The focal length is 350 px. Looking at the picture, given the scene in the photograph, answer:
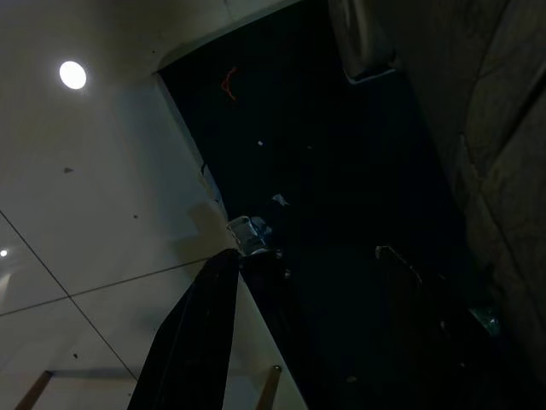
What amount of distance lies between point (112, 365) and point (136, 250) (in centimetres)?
40.9

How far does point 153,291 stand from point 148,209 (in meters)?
0.236

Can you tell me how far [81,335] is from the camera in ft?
3.100

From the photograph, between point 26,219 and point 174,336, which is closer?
point 174,336

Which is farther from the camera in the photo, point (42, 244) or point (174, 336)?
point (42, 244)

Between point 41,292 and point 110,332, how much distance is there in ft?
0.671

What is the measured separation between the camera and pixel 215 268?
0.317 feet

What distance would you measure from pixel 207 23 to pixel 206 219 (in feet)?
1.372

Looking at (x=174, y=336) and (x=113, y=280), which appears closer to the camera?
(x=174, y=336)

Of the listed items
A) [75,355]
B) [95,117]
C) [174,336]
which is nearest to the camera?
[174,336]

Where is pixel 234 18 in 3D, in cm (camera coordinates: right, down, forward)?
(-7.7, -33.5, 62.2)

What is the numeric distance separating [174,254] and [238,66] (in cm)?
50.3

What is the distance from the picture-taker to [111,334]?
37.57 inches

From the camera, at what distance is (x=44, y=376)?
3.294 feet

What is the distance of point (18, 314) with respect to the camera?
0.902 metres

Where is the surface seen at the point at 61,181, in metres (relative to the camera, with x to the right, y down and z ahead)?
(-0.481, -0.053, 0.774)

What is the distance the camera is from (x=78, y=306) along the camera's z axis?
2.971ft

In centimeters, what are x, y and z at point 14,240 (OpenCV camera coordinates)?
(-62.4, 8.3, 82.3)

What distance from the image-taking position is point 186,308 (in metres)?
0.083

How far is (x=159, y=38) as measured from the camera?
638mm

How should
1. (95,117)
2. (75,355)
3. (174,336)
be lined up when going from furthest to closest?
1. (75,355)
2. (95,117)
3. (174,336)

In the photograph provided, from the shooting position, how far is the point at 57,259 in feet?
2.784

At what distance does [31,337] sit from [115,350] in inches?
8.52
